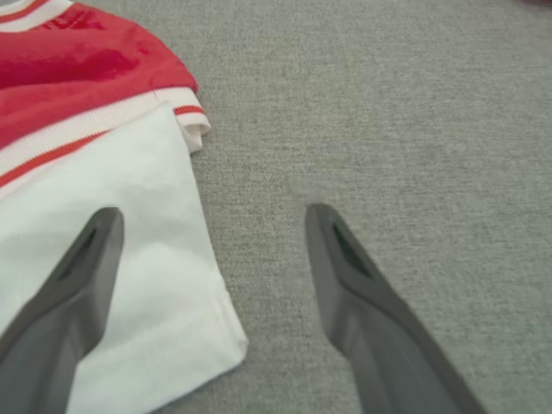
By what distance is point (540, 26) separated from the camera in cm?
24.1

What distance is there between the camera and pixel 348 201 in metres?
0.156

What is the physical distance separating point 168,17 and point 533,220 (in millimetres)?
168

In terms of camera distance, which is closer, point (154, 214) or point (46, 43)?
point (154, 214)

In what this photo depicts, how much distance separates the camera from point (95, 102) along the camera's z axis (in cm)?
14.4

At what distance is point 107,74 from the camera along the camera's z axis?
0.539ft

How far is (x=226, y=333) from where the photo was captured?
0.401 feet

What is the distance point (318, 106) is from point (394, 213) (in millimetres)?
52

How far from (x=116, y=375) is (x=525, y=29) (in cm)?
24.1

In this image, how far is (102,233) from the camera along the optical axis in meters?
0.093

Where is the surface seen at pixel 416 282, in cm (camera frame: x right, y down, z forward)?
(4.1, 2.2, 14.4)

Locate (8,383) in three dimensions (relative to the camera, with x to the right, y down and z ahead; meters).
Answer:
(-0.038, 0.025, 0.060)

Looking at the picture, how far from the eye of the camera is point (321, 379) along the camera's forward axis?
12.5 centimetres

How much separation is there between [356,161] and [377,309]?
88mm

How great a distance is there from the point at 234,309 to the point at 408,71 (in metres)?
0.131

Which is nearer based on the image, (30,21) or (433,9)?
(30,21)

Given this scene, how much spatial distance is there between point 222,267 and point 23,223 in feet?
0.190

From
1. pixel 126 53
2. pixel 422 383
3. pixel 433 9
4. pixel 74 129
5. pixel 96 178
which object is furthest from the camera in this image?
pixel 433 9

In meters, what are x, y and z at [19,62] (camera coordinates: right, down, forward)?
(-0.090, -0.051, 0.145)

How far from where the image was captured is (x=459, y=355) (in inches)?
5.29

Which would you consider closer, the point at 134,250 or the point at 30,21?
the point at 134,250

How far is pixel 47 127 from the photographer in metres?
0.134

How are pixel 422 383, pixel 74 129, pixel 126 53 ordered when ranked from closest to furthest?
pixel 422 383 < pixel 74 129 < pixel 126 53
